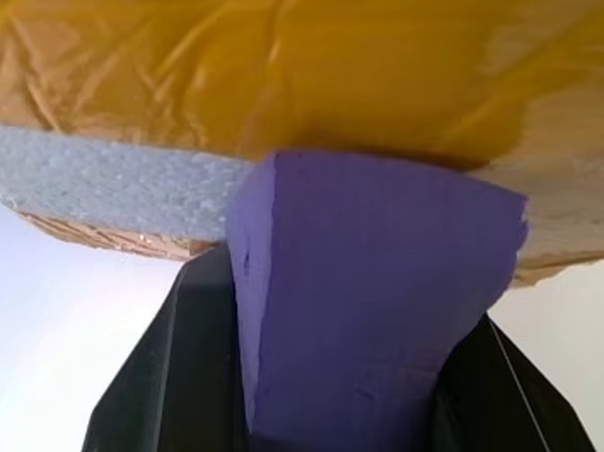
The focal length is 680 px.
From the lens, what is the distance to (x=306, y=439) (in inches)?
2.64

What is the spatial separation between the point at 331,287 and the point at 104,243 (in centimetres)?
7.0

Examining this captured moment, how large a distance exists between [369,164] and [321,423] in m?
0.026

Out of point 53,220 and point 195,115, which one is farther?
point 53,220

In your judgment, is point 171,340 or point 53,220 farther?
point 53,220

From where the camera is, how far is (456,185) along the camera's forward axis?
0.206 ft

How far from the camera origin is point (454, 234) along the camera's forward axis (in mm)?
63

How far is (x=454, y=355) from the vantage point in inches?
2.89

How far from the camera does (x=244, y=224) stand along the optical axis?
0.229ft

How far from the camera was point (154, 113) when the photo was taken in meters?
0.063

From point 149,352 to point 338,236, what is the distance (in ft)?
0.085

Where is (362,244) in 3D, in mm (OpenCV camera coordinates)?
(5, 2, 61)

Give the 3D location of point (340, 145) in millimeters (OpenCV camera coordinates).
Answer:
(3, -7, 62)

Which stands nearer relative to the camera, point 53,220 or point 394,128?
point 394,128

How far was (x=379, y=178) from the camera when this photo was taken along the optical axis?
61mm

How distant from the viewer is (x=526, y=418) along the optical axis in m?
0.069

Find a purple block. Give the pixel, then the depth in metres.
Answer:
(364, 294), 0.062 metres

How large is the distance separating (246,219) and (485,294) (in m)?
0.025
